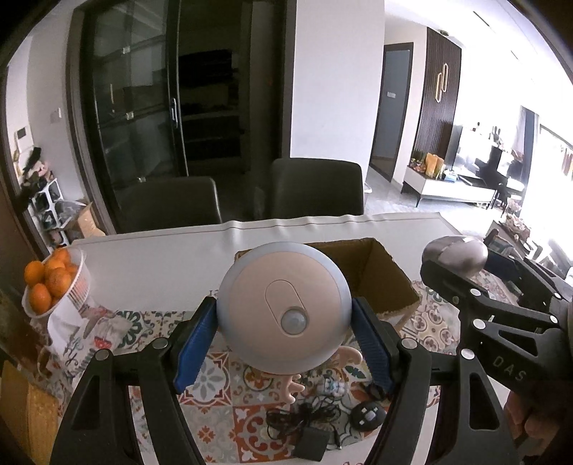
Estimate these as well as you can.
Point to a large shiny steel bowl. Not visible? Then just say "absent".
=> absent
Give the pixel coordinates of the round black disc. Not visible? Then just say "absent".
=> (369, 417)
